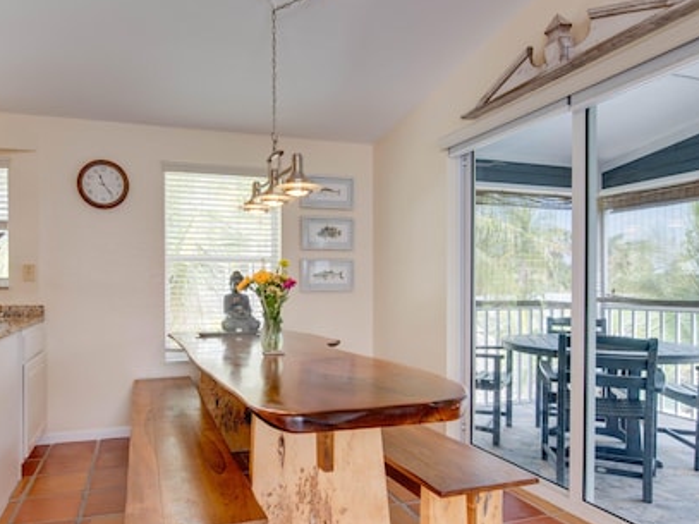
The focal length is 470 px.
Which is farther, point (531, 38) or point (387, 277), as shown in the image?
point (387, 277)

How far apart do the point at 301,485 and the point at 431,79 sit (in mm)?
2742

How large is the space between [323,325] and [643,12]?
2842 mm

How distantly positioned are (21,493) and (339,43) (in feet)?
10.4

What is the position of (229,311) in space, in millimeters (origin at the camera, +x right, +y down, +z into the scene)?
(-835, 345, 3130)

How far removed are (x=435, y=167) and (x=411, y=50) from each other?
0.78 metres

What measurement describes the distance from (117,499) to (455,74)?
3.30m

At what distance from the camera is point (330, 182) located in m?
4.16

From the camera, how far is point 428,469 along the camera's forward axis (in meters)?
1.93

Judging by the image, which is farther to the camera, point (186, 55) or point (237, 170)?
point (237, 170)

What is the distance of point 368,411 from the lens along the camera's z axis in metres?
1.33

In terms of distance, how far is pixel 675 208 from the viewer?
225cm

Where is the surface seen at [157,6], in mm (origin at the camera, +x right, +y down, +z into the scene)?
(-1015, -1331, 2432)

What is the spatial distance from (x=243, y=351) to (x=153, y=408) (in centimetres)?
82

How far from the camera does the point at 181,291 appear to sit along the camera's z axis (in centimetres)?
363

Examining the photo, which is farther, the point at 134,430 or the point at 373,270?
the point at 373,270

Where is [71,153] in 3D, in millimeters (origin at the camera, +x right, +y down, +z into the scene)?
(-2055, -797, 3272)

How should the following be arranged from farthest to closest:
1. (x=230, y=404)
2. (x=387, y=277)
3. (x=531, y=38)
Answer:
(x=387, y=277), (x=531, y=38), (x=230, y=404)

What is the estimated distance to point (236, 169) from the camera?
381 centimetres

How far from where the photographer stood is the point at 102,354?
129 inches

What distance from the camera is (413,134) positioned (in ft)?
12.3

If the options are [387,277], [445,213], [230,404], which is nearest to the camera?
[230,404]

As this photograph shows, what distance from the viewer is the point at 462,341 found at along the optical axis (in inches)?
130
